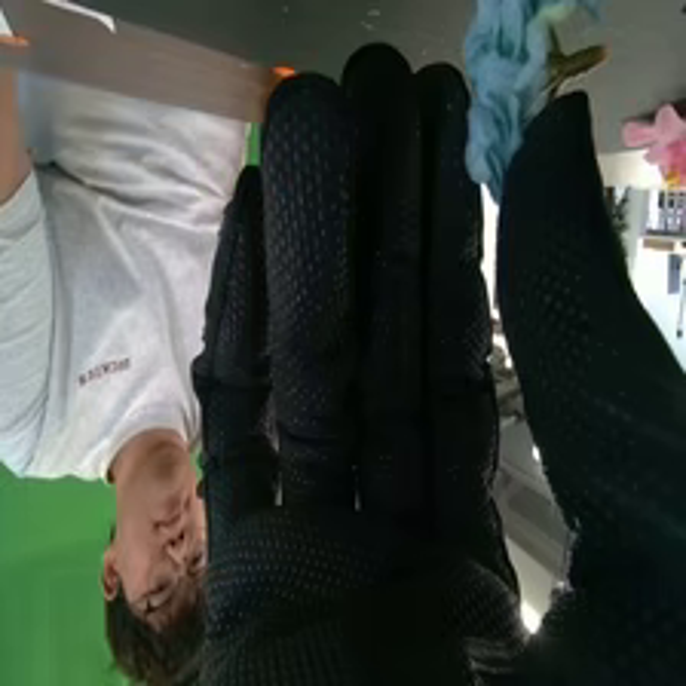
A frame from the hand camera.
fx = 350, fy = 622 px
Pixel (127, 326) is at a depth of 56.5 centimetres.
The scene depth at pixel (56, 442) is 53.9 centimetres.
Straight-line distance, pixel (127, 620) to pixel (38, 35): 59.7 centimetres.
Going straight from pixel (50, 580) to pixel (127, 326) covers 85.6 centimetres.
From the lens, pixel (38, 35) is about 16.9 centimetres away.
The range from the camera to pixel (68, 537) is 108.4 centimetres.
From where the picture was taken, pixel (50, 580) is about 105.9 centimetres away.
In this image, the depth of pixel (127, 620) is roughly 59.1 centimetres.
